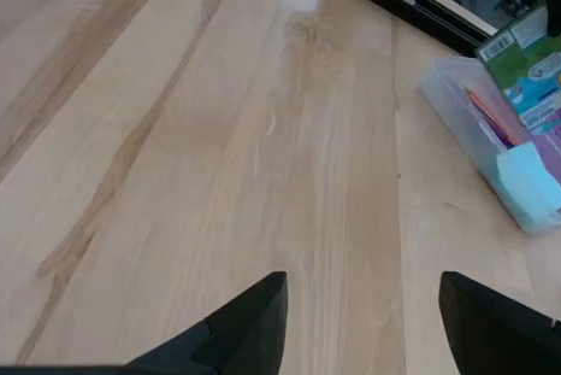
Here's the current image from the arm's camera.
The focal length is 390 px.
Q1. Move the end effector until it points at the box at (536, 68) — how far in each direction, sideways and vertical in inches? Digits only. Use signs: + is right and down.
A1. [+7.8, -2.4]

Q2. What forward advance puts the fingertips level with the box at (536, 68) in inches? Digits only.
A2. 12.5

